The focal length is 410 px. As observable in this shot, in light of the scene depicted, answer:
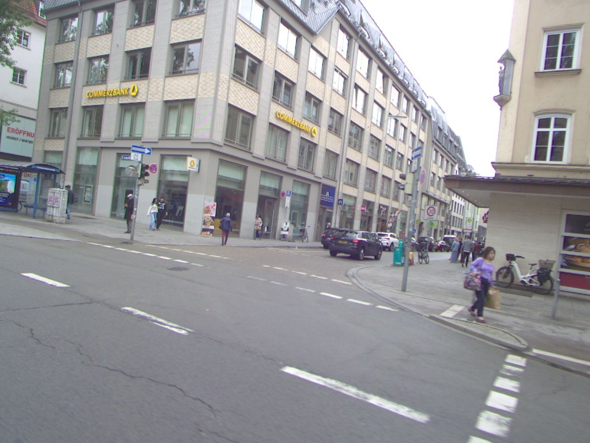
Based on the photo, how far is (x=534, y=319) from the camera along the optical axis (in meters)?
9.22

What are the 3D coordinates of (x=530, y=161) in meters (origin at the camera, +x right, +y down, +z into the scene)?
(8.44, -2.06, 14.73)

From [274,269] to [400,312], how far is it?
495 centimetres

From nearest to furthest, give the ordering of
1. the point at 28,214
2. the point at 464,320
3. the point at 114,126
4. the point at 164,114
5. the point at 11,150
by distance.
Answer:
the point at 464,320
the point at 28,214
the point at 164,114
the point at 114,126
the point at 11,150

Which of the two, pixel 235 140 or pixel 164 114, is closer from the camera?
pixel 164 114

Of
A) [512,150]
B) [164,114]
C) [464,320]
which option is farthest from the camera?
[164,114]

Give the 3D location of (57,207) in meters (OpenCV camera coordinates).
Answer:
(-11.21, -0.64, 19.80)

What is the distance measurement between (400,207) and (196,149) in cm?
3399

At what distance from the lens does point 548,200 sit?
14.3 m

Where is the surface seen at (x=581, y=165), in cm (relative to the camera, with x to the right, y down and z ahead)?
(966, -183, 1383)

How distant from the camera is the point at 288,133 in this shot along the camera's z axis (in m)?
29.5

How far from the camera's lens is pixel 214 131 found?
23.1m

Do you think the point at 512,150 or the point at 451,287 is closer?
the point at 451,287

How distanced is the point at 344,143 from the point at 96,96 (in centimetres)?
1983

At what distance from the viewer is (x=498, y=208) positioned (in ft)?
49.6

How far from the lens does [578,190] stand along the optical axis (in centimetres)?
1277

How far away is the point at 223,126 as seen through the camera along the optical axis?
23.6 meters

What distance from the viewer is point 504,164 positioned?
15053 mm

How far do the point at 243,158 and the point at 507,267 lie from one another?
1619cm

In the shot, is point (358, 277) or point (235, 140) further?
point (235, 140)

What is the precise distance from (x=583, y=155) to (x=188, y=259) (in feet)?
44.2

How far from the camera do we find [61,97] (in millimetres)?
31086

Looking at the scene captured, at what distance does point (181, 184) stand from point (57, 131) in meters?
11.2
